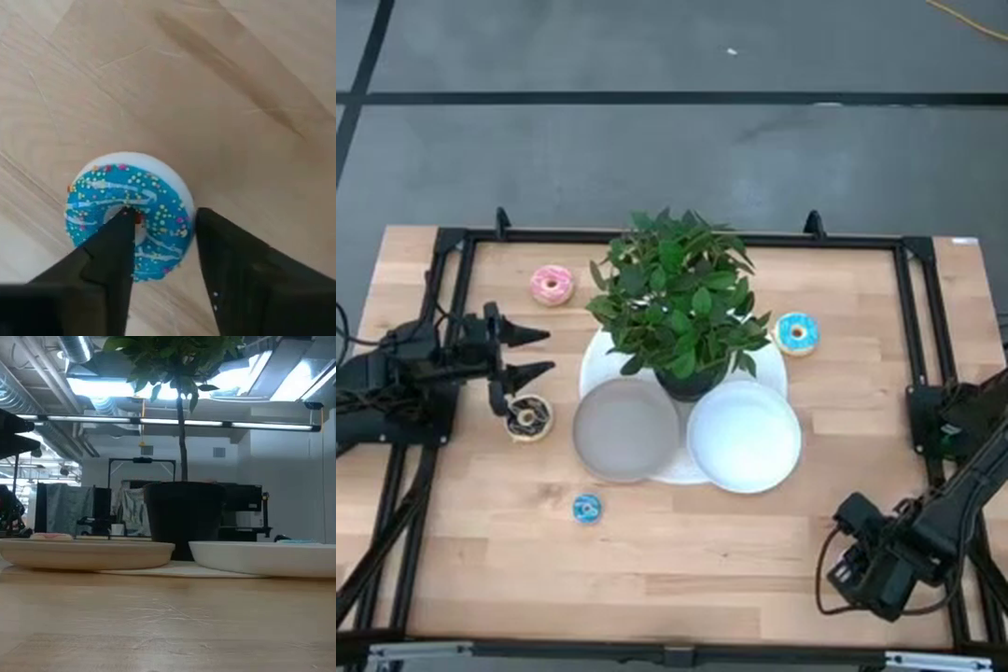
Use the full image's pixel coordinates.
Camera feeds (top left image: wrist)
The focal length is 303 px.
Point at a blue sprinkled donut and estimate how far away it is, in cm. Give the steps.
Location: (124, 201)
Opposite edges: (74, 179), (189, 245)
Span in the image = sqrt((189 - 74)**2 + (245 - 179)**2) = 133 px
Actual span ~ 4.3 cm
Depth = focal length * actual span / span in the image = 303 * 4.3 / 133 = 9.8 cm
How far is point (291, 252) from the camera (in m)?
0.124
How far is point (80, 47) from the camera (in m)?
0.107
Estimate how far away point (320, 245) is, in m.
0.122
